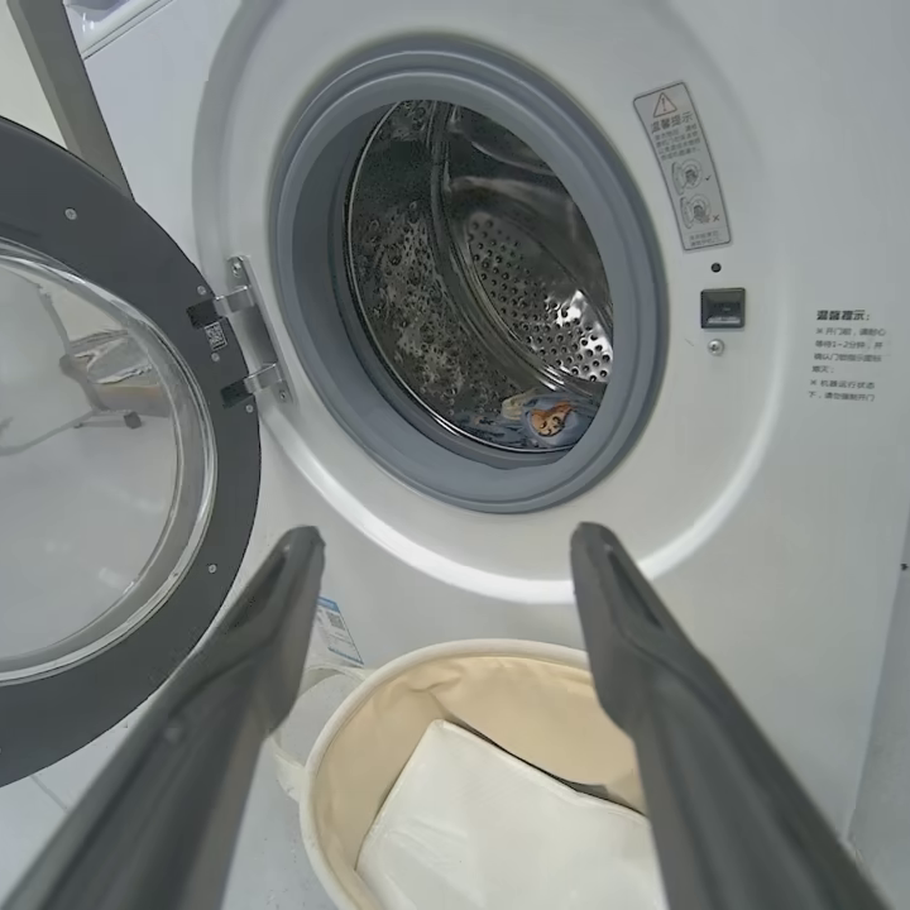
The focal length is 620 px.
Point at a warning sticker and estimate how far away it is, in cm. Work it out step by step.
Pixel: (667, 111)
Endpoints: (659, 90), (713, 245)
Size in the image = √((713 − 659)² + (245 − 90)²) = 164 px
True size ≈ 8.4 cm
Depth = focal length × true size / size in the image = 620 × 8.4 / 164 = 31.8 cm
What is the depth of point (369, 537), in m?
0.64
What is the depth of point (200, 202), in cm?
53.2
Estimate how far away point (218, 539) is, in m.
0.58
